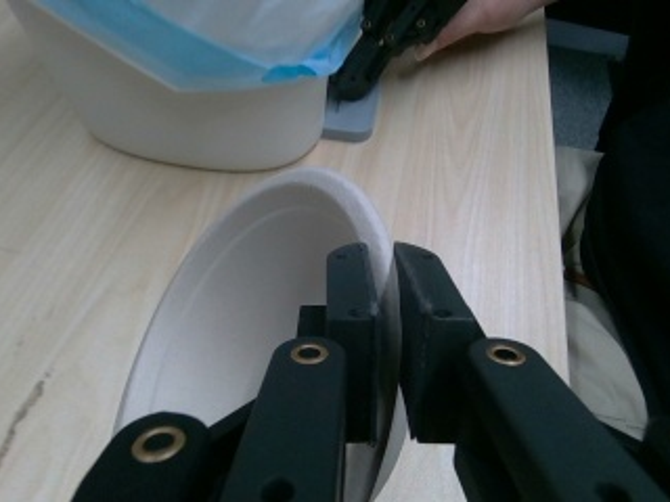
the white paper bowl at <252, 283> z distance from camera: 0.20 m
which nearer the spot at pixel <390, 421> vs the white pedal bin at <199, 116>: the spot at pixel <390, 421>
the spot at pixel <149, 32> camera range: 0.19 m
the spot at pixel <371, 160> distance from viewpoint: 0.32 m
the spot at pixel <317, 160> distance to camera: 0.32 m
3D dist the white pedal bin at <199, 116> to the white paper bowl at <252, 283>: 0.12 m
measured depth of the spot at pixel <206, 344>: 0.20 m
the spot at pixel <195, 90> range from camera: 0.21 m
